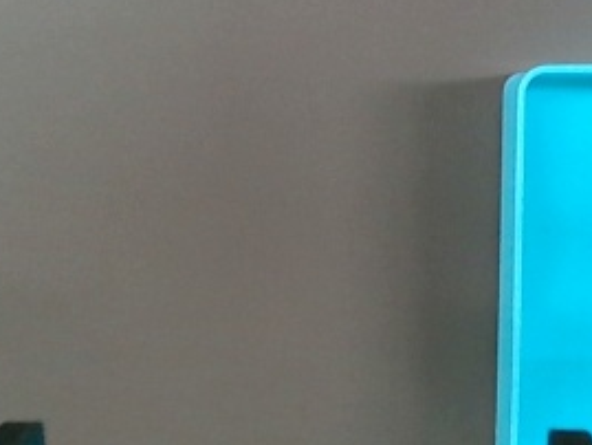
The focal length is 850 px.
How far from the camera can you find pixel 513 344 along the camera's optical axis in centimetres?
51.2

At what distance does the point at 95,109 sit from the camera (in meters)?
0.553

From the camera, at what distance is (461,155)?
54.2cm

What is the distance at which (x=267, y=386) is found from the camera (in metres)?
0.587

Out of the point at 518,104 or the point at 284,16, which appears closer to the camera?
the point at 518,104

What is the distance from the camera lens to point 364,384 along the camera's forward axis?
1.910 feet

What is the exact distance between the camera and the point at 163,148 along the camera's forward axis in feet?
1.822

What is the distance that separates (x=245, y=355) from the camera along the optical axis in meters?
0.583

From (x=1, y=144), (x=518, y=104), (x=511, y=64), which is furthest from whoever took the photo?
(x=1, y=144)

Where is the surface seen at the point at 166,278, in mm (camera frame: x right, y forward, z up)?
(-84, 575, -36)

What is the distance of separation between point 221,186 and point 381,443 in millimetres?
206

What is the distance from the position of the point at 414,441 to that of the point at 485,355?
0.251 ft

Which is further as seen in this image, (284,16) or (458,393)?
(458,393)

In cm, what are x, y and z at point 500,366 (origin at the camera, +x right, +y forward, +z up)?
(13.3, 55.6, -9.3)

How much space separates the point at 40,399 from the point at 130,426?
0.207 feet

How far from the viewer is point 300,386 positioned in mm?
586

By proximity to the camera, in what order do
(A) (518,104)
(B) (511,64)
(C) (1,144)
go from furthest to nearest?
1. (C) (1,144)
2. (B) (511,64)
3. (A) (518,104)

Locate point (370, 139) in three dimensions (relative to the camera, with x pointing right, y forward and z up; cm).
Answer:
(4.9, 54.4, 5.3)

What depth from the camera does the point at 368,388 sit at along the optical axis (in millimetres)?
583

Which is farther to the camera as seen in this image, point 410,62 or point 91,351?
point 91,351

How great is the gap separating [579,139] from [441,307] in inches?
5.59

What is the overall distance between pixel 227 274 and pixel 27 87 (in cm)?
17.6

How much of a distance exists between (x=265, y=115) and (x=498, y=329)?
8.19 inches
